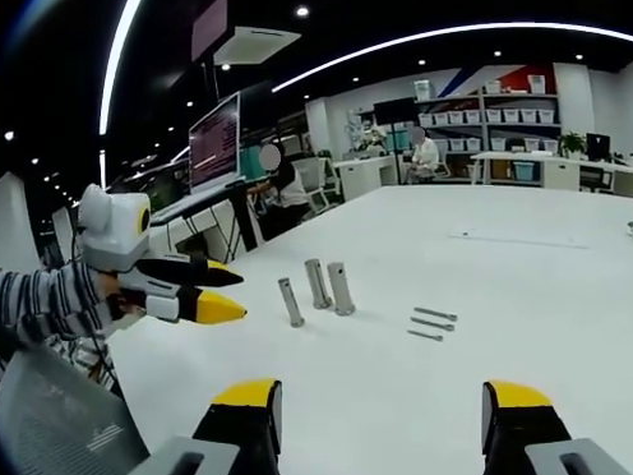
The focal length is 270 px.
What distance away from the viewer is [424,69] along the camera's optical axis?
14.884ft

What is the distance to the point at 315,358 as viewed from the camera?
0.259m

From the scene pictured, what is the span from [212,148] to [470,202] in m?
0.790

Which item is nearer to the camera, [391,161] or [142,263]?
[142,263]

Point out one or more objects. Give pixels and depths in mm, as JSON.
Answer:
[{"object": "pins", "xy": [315, 290], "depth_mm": 349}]

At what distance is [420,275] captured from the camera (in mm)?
373

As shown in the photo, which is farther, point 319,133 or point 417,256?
point 319,133

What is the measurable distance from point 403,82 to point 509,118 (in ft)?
7.585

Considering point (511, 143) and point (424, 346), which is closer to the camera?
point (424, 346)

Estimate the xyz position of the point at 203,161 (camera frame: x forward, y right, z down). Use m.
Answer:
(0.803, -0.372, -0.248)

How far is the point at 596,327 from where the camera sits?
0.156 m

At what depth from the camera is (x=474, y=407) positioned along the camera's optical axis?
0.492 feet

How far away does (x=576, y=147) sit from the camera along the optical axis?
1841mm

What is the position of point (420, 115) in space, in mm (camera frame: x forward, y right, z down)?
(4856, 1998, -2556)

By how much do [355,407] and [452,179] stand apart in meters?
5.043

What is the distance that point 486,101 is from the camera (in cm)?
385.6

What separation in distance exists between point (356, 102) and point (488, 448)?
21.139 feet

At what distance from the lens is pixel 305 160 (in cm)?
310.9
